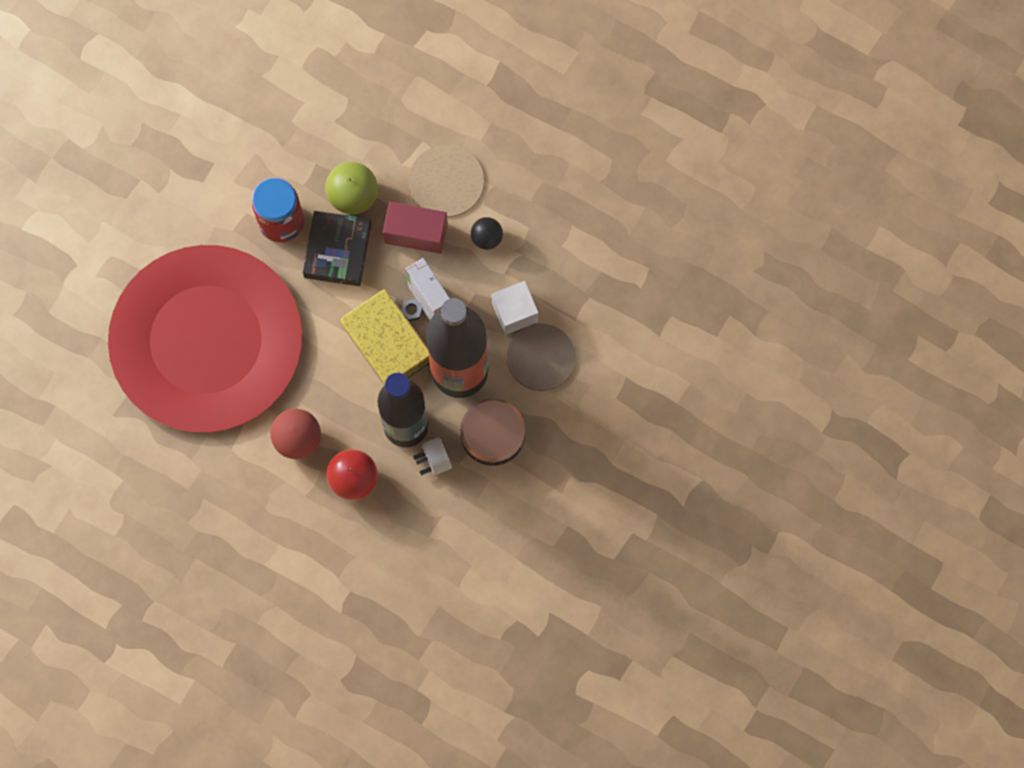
**what is distance between the surface at <401, 245> and the sponge at pixel <386, 337>**
about 0.14 m

**Camera distance of the plug at pixel <433, 457>?**
about 3.20 m

**I want to know how far the plate at pixel <204, 338> is from the camera.**
about 3.28 m

**Let me know the depth of the sponge at pixel <386, 337>.**
about 3.24 m

**From the plate at pixel <204, 338>, how far is the plug at pixel <433, 457>?**
about 0.35 m

**From the camera, how far is the surface at <375, 182>?**
about 3.28 m

